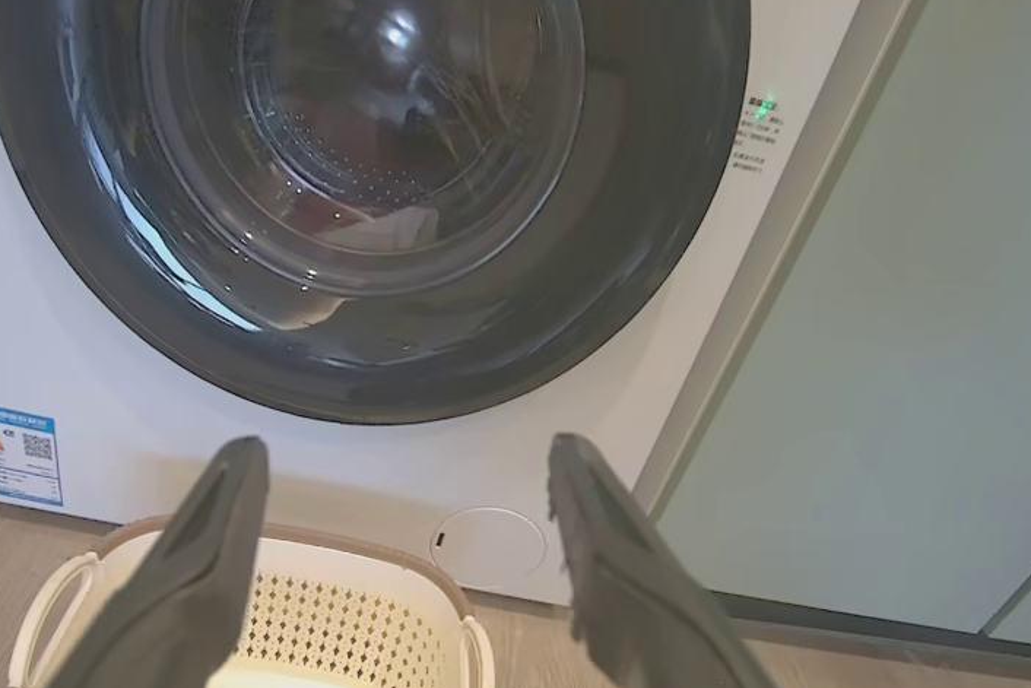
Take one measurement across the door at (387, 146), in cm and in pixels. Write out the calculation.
Actual span ≈ 48.5 cm
Edges: (6, 146), (730, 146)
Span in the image = 730 - 6 = 724 px
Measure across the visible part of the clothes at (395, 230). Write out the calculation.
Actual span ≈ 8.4 cm
Edges: (331, 246), (436, 221)
Span in the image = sqrt((436 - 331)^2 + (246 - 221)^2) = 108 px
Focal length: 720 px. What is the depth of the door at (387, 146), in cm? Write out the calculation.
Distance from the camera = focal length * actual span / span in the image = 720 * 48.5 / 724 = 48.2 cm
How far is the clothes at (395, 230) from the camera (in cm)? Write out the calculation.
Distance from the camera = focal length * actual span / span in the image = 720 * 8.4 / 108 = 56.0 cm
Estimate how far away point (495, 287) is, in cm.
53.4
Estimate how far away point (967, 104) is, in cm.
47.9
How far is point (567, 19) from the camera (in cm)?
46.6
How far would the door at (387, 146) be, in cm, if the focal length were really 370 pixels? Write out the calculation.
Distance from the camera = focal length * actual span / span in the image = 370 * 48.5 / 724 = 24.8 cm
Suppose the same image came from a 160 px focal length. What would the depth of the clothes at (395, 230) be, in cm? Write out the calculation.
Distance from the camera = focal length * actual span / span in the image = 160 * 8.4 / 108 = 12.4 cm
